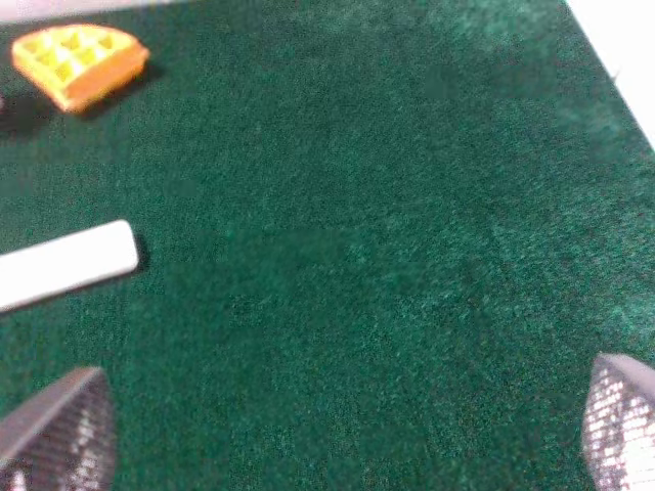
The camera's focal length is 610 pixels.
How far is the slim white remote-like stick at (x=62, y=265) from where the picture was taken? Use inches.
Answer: 17.4
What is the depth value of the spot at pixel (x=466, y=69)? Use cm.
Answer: 55.0
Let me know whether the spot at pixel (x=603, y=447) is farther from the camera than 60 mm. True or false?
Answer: True
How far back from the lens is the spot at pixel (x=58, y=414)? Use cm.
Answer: 9.4
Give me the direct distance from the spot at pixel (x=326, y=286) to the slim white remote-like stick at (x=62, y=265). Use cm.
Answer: 18.8
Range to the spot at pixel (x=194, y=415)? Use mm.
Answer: 391
